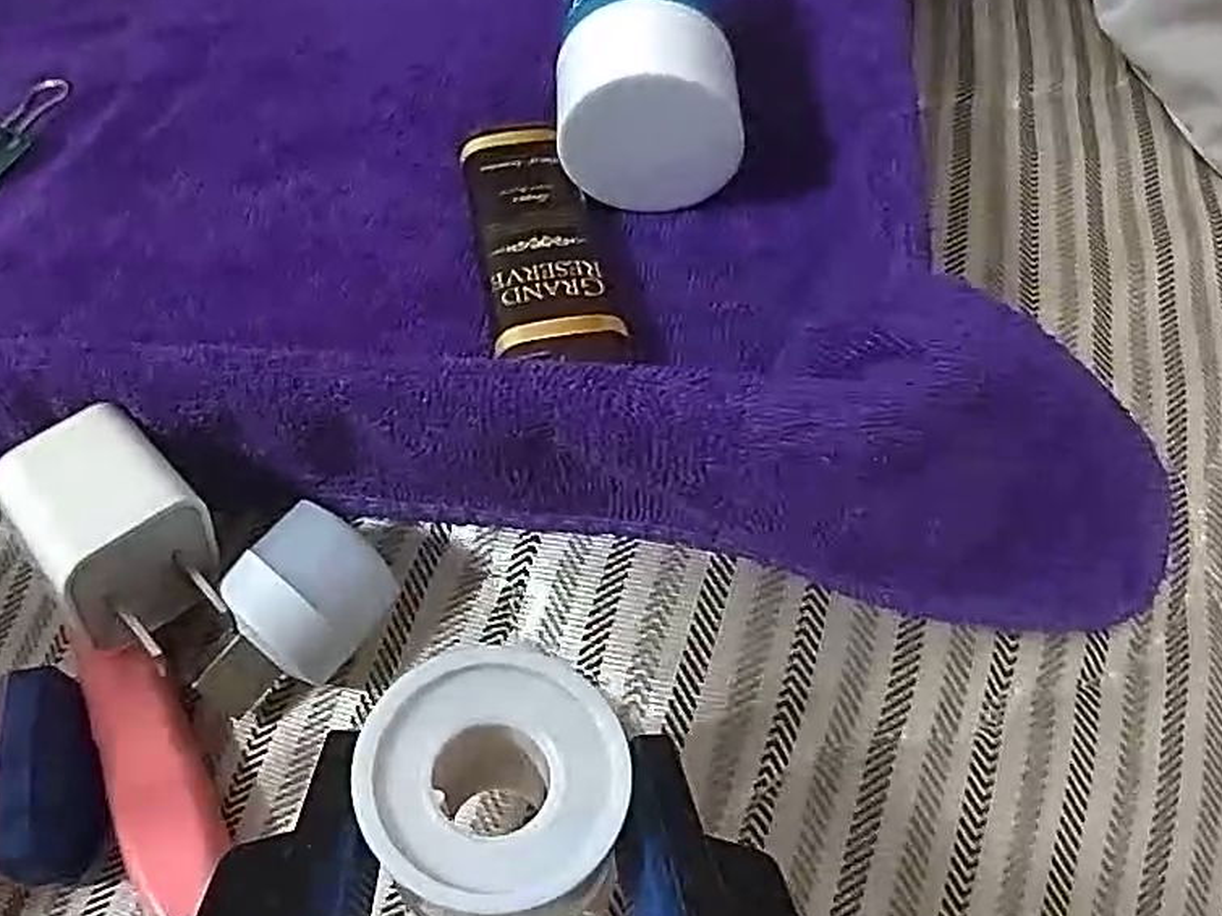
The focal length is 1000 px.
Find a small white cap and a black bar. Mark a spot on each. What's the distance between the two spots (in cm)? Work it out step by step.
Small white cap: at (308, 588), depth ≈ 14.8 cm
Black bar: at (541, 246), depth ≈ 17.9 cm
Offset across the image ≈ 7.0 cm
Depth offset = 17.9 − 14.8 = 3.1 cm
Distance = √(offset across the image² + depth offset²) = √(7.0² + 3.1²) = 7.7 cm
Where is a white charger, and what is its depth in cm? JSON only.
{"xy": [107, 518], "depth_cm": 14.2}
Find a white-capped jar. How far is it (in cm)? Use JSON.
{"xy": [649, 57], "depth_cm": 16.6}
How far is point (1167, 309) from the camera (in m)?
0.168
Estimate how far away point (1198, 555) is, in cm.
14.3
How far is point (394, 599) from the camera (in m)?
0.158
